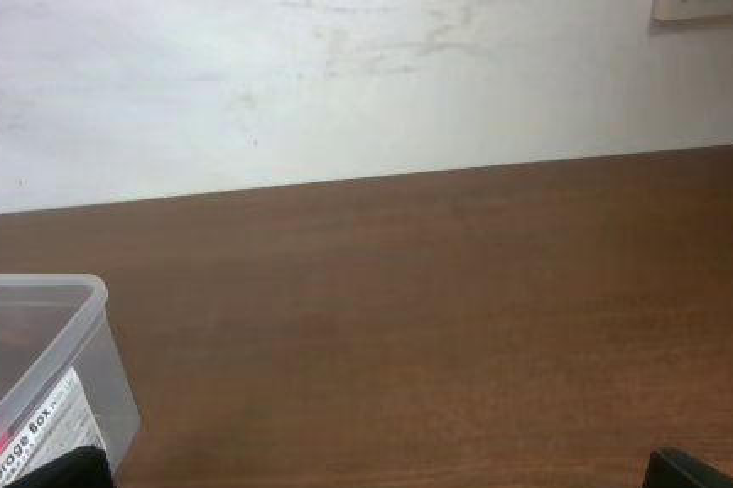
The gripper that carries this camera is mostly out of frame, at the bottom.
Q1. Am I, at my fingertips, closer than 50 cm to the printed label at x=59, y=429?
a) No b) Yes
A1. b)

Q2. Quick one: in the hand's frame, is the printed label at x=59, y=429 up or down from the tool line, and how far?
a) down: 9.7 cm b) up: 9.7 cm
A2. a)

